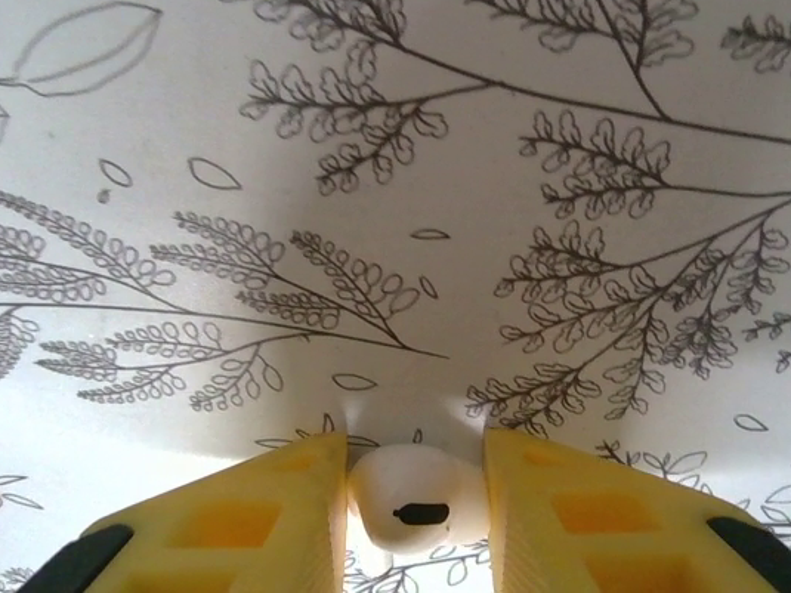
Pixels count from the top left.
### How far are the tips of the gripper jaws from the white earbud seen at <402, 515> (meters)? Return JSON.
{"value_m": 0.009}

